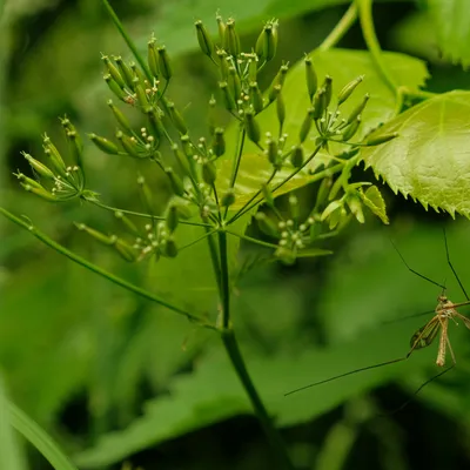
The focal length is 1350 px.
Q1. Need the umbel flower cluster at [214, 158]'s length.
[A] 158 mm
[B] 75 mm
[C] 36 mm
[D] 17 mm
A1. [B]

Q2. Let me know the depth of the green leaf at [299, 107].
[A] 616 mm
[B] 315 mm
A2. [B]

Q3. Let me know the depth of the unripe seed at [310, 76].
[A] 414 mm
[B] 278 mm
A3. [B]

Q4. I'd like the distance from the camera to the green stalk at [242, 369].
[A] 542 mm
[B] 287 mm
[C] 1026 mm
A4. [B]

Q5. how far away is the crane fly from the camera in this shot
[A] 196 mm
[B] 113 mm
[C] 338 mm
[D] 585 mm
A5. [C]

